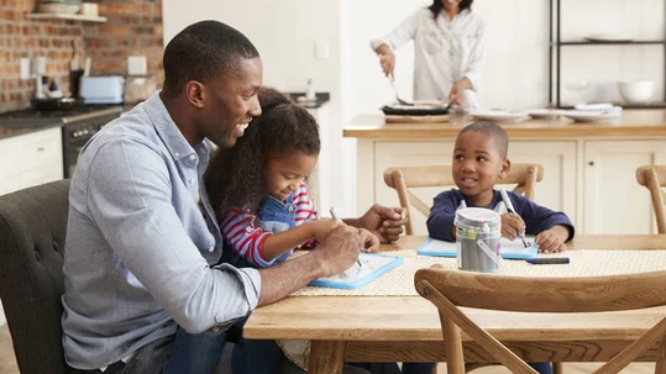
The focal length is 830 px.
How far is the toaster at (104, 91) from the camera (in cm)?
552.0
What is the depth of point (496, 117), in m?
3.660
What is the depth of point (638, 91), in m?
5.410
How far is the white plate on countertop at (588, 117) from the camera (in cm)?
365.2
